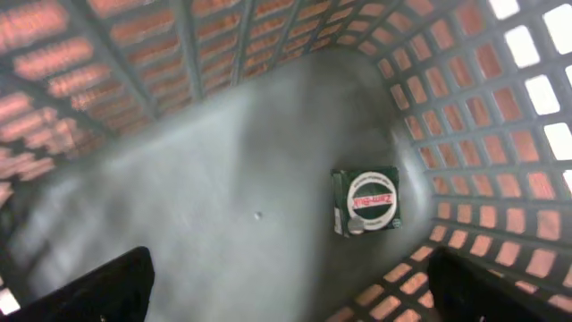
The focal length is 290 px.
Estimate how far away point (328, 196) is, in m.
0.29
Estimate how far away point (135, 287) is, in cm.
8.7
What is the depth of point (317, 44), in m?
0.27
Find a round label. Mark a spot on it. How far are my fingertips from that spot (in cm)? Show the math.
Where the fingertips would meet: pixel (285, 264), depth ≈ 9.5 cm
Round label: pixel (372, 193), depth ≈ 27.9 cm
Ahead = object depth - fingertip depth = 27.9 - 9.5 = 18.4 cm
Right of the fingertips ≈ 8.2 cm
Down from the fingertips ≈ -0.3 cm
Total distance = √(ahead² + right² + down²) = √(18.4² + 8.2² + (-0.3)²) = 20.1 cm
